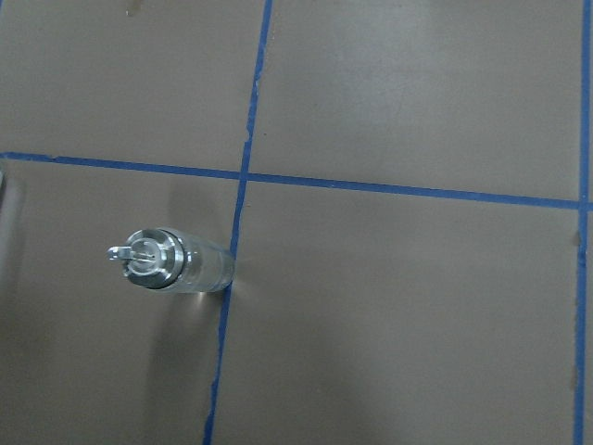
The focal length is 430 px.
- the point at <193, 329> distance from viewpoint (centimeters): 51.8
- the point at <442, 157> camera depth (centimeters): 51.6
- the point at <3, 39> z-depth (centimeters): 60.8
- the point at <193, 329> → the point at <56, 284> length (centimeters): 19.1
